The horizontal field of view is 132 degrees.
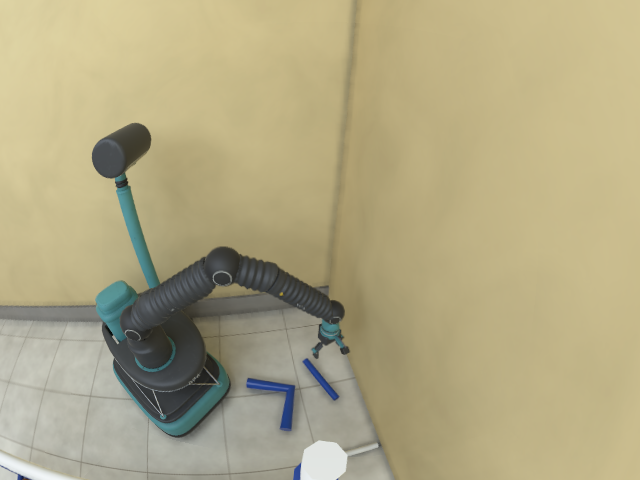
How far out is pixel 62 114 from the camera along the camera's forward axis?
68.0cm

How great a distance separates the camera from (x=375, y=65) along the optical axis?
2.428 feet

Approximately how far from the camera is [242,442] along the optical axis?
897 mm

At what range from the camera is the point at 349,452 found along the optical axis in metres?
0.878

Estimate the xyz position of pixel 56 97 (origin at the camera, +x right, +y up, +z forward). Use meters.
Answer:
(-1.036, 0.560, 0.631)

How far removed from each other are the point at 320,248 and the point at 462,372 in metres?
0.967

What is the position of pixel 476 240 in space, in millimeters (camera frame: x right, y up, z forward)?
(292, -1, 462)

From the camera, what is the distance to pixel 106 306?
2.616 feet

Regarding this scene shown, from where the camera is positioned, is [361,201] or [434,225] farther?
[361,201]

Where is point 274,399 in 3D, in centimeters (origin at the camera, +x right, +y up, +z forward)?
(-20.2, -71.0, 108.5)

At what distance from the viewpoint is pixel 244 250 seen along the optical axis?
1277 mm

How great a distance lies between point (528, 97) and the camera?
0.971ft

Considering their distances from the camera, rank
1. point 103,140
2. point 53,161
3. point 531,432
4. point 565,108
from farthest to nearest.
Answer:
point 53,161, point 103,140, point 531,432, point 565,108

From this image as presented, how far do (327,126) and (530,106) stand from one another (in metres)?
0.836

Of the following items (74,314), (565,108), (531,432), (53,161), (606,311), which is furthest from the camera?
(74,314)

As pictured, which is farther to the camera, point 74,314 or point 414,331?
point 74,314

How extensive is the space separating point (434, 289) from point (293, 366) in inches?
35.29

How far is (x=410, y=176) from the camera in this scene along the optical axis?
2.174ft

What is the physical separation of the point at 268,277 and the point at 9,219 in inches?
58.56

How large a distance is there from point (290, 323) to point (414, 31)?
1.405 metres

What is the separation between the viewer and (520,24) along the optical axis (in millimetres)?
257

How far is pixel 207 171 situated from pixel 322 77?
0.577m

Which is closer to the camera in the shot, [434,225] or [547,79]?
[547,79]
